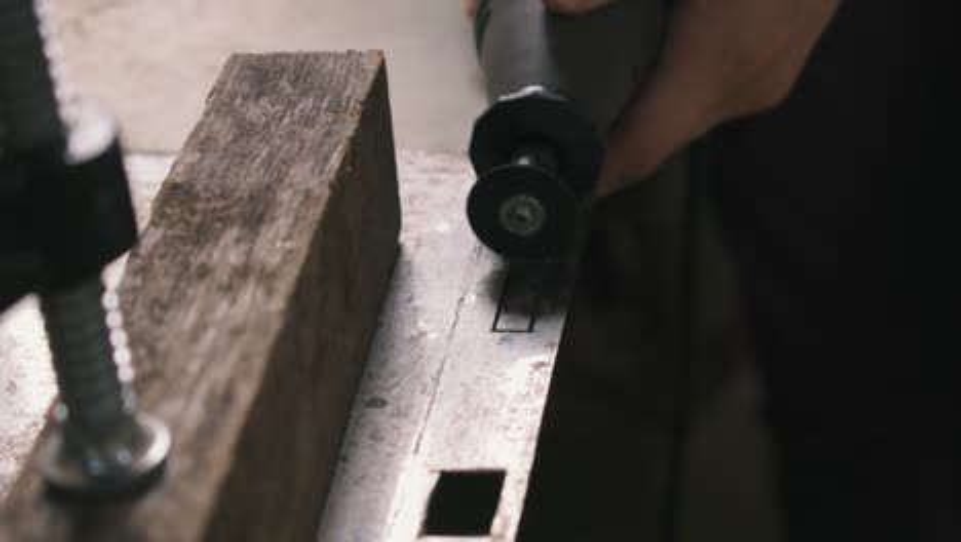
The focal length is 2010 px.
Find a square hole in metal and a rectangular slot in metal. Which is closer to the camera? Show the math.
Square hole in metal: pixel (463, 504), depth ≈ 49.7 cm
Rectangular slot in metal: pixel (518, 300), depth ≈ 55.1 cm
Depths: 49.7 < 55.1
Closer: square hole in metal
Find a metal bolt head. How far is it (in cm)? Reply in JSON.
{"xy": [105, 458], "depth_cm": 40.7}
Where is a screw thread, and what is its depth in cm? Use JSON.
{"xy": [89, 356], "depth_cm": 39.5}
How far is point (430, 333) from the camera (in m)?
0.540
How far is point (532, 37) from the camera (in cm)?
53.7
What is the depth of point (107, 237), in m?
0.377
